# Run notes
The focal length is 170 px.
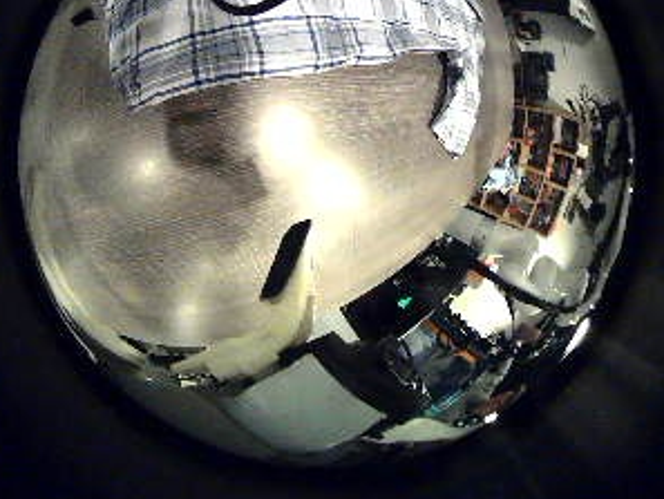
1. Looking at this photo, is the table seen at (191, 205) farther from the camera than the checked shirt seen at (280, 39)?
Yes
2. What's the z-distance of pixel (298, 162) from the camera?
Estimated at 10.0 cm.
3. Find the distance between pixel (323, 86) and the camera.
Depth: 7.0 cm.
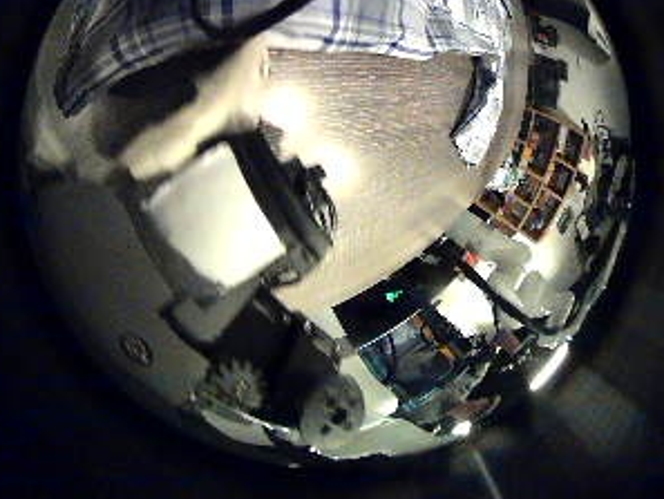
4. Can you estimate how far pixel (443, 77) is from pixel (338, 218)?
Looks like 13.3 cm.
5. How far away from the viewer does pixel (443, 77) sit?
Depth: 6.3 cm.
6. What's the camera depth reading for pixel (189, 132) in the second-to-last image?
Its depth is about 5.9 cm.
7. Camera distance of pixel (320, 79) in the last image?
Roughly 4.5 cm from the viewpoint.
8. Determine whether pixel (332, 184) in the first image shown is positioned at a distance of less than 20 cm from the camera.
Yes
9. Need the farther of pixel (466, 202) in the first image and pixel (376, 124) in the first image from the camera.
Pixel (466, 202) in the first image sits farther back.
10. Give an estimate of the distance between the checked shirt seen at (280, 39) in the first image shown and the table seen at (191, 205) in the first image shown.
11.2 cm or so.
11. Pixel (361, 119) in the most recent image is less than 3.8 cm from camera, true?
No
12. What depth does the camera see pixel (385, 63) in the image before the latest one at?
7.1 cm.
